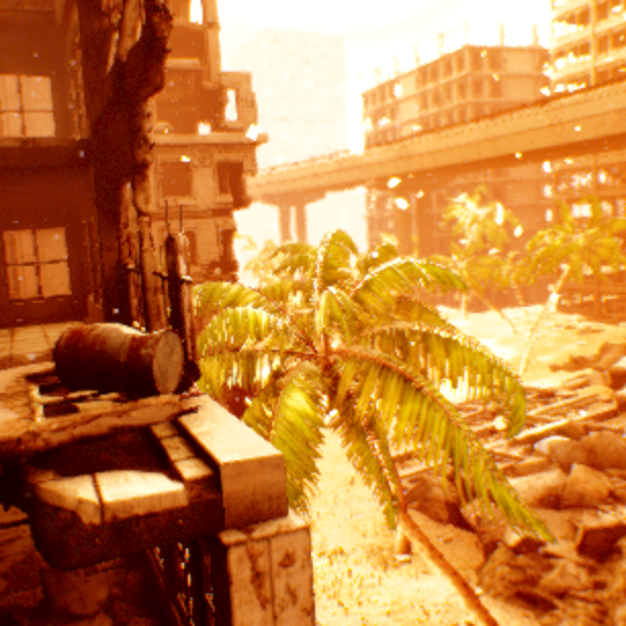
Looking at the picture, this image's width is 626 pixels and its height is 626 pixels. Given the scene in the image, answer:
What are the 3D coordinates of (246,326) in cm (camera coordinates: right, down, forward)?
(-140, 24, 1312)

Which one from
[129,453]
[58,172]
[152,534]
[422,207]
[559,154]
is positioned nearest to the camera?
[152,534]

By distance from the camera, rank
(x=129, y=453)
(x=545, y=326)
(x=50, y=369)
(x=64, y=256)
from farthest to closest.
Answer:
(x=545, y=326), (x=64, y=256), (x=50, y=369), (x=129, y=453)

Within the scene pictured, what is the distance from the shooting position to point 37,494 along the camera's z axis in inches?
168

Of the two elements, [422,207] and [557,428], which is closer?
[557,428]

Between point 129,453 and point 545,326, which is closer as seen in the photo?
point 129,453

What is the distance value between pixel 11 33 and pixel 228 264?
21135mm

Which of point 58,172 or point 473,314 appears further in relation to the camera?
point 473,314

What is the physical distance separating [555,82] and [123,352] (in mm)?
72099

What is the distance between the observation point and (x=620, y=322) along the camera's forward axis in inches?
2509

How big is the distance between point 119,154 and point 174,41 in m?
27.9

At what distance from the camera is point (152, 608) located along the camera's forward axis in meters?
7.97

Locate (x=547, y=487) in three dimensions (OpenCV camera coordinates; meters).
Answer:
(8.51, 6.44, 25.54)

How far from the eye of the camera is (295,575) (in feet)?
14.4

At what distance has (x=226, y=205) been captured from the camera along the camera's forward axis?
2800 cm

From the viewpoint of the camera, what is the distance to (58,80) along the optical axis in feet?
40.9

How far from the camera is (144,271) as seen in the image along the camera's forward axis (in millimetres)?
6927

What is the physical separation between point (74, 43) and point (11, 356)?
5.58 m

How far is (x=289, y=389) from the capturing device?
1258 cm

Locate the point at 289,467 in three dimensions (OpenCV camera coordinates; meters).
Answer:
(-0.49, 2.78, 11.96)

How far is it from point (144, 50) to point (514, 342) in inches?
2464

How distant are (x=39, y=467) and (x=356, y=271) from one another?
1897 centimetres

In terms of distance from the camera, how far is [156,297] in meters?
7.01
